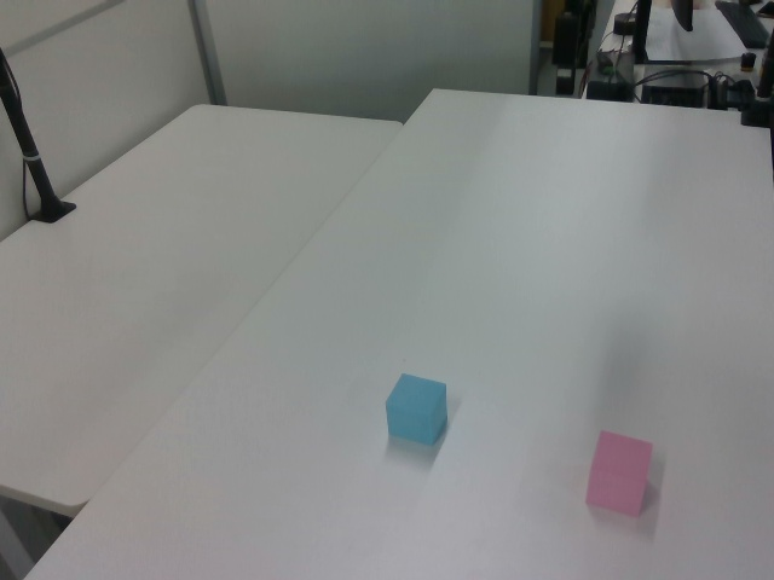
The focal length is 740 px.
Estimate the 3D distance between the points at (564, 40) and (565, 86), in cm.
6.5
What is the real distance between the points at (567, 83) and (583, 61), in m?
0.100
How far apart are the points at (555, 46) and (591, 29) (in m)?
0.106
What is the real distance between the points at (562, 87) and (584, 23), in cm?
7.8
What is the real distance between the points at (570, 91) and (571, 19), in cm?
9.5
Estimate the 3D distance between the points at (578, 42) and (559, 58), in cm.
3.6
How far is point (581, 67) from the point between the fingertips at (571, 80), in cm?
4.4
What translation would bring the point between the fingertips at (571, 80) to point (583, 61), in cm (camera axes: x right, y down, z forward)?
2.2, -3.2, 2.3
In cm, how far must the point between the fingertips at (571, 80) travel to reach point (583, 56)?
4.7
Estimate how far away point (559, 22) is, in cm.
85.8
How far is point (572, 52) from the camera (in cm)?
86.9
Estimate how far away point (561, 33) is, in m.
0.865
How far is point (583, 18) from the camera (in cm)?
89.1
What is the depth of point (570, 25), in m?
0.856
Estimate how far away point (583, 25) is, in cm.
89.0
